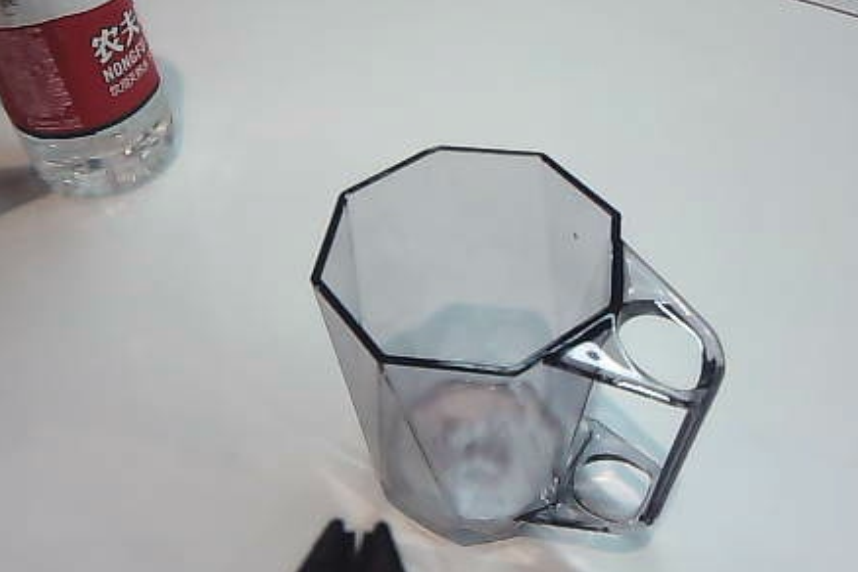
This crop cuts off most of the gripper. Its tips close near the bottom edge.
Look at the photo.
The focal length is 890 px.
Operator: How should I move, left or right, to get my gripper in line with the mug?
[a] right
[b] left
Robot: a
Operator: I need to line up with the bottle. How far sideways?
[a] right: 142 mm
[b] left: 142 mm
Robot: b
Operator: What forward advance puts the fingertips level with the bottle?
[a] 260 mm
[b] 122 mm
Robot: a
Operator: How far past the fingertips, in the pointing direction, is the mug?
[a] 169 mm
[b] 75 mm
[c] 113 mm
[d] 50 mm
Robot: a
